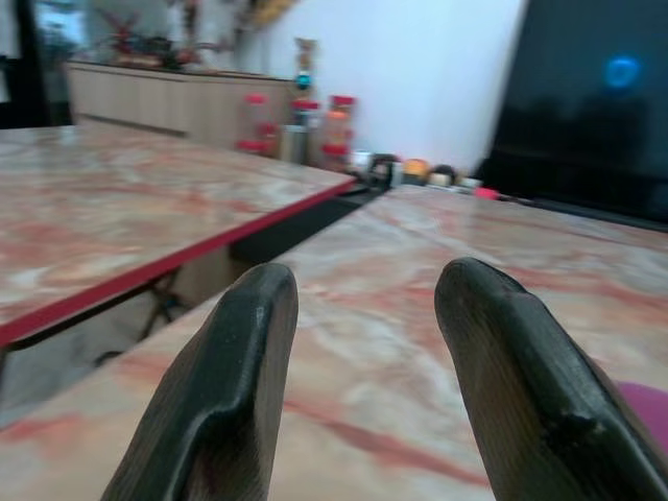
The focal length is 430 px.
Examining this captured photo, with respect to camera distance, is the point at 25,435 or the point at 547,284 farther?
the point at 547,284

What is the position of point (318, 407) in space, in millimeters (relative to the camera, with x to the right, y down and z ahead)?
(-12, 106, 284)

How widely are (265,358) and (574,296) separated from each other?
511 millimetres

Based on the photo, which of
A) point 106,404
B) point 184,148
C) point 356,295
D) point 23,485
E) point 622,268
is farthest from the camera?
point 184,148

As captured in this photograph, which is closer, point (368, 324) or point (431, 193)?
point (368, 324)

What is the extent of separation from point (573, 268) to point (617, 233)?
1.205 ft

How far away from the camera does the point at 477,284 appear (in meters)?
0.088

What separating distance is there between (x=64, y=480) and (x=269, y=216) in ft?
1.618

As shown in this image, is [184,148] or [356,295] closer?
[356,295]

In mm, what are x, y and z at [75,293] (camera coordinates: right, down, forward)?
(-242, 41, 391)

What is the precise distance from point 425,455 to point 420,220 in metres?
0.508

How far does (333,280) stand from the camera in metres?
0.464

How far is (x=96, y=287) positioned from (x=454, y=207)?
2.184ft

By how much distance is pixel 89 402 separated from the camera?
0.272 metres

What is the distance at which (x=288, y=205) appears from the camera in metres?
0.740

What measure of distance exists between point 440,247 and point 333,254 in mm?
164

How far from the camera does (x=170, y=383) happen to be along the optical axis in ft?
0.203

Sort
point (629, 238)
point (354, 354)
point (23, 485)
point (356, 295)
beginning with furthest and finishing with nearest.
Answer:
point (629, 238) > point (356, 295) > point (354, 354) > point (23, 485)

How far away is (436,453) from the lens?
257 millimetres

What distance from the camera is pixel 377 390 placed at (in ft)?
0.998

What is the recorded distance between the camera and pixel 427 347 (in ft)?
1.188

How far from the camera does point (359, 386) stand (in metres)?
0.307

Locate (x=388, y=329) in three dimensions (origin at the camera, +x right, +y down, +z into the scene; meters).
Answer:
(0.047, 0.072, 0.381)
